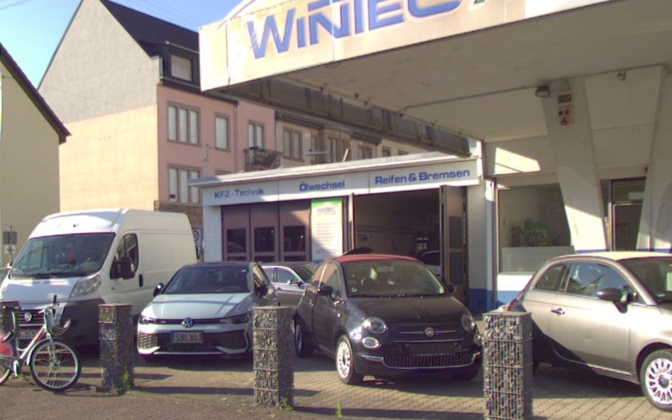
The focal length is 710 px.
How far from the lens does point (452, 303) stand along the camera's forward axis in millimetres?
8358

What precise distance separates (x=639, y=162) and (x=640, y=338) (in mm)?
9196

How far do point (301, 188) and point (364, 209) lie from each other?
228 cm

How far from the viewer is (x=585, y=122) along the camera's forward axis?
11.1 metres

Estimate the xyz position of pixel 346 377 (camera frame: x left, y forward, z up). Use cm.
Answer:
(-11, 831, -190)

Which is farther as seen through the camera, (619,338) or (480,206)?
(480,206)

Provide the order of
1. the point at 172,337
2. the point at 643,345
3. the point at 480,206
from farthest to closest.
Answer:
the point at 480,206 → the point at 172,337 → the point at 643,345

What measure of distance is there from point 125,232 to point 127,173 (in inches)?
1138

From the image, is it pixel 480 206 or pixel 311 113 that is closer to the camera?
pixel 311 113

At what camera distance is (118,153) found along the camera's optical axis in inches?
1561

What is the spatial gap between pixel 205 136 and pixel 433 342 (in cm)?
3534

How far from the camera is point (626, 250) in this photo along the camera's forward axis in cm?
838

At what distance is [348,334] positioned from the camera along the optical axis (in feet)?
28.2

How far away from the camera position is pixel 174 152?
129ft

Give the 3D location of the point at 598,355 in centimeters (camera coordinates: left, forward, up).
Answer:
(-276, 806, -153)

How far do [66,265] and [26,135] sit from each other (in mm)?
21137

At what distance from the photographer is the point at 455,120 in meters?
14.1

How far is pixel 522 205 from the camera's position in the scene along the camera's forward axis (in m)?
19.3

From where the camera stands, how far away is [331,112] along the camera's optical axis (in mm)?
11342

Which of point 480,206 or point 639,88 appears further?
point 480,206

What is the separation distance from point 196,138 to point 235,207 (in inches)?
789

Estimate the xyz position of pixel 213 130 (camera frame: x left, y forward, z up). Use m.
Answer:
(7.42, 42.60, 4.67)

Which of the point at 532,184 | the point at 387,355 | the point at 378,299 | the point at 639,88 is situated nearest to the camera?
the point at 387,355
